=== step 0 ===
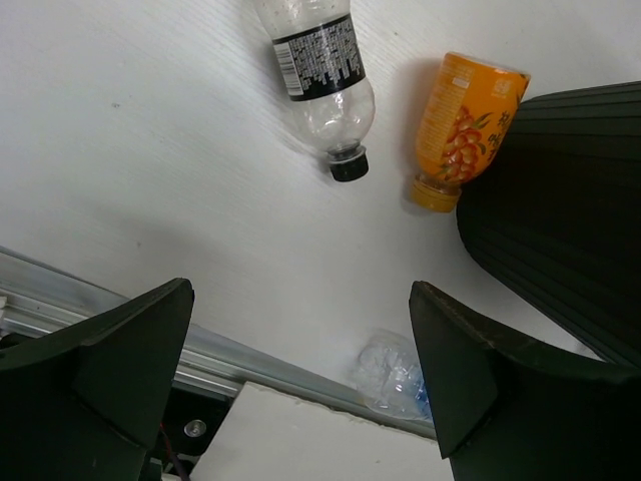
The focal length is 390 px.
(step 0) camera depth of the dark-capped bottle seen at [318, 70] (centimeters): 24.7
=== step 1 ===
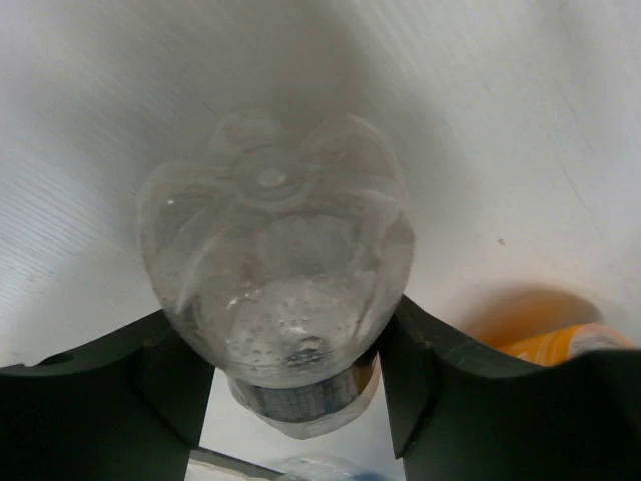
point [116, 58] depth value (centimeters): 10.3
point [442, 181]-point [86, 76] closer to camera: point [86, 76]
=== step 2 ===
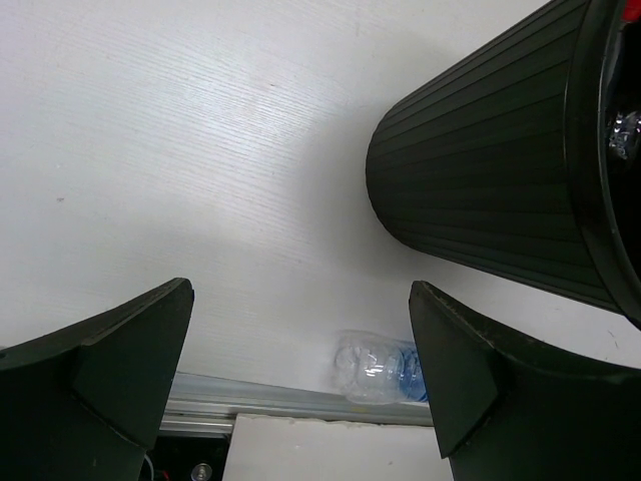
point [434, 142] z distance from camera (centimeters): 29.0
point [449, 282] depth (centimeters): 46.8
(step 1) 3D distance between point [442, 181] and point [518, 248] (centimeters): 4.8
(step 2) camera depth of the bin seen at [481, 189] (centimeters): 24.4
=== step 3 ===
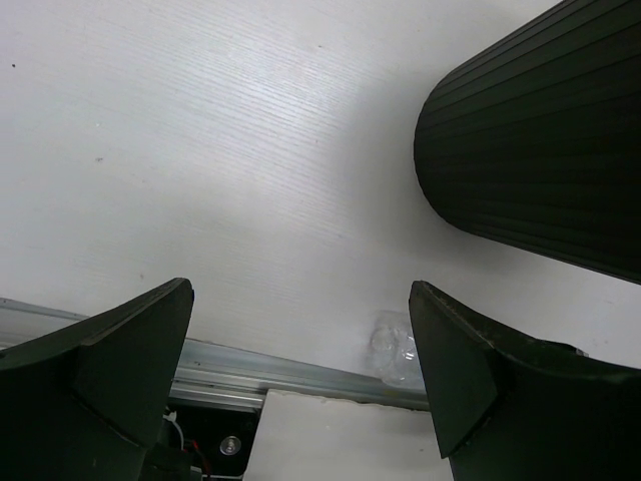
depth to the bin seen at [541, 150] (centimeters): 22.8
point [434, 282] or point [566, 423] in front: point [566, 423]
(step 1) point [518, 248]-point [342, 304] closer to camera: point [342, 304]
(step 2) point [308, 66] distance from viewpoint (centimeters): 39.4
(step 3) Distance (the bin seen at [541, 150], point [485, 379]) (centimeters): 19.4
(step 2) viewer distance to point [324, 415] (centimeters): 43.4
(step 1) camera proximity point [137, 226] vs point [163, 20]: point [163, 20]
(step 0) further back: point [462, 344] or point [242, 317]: point [242, 317]
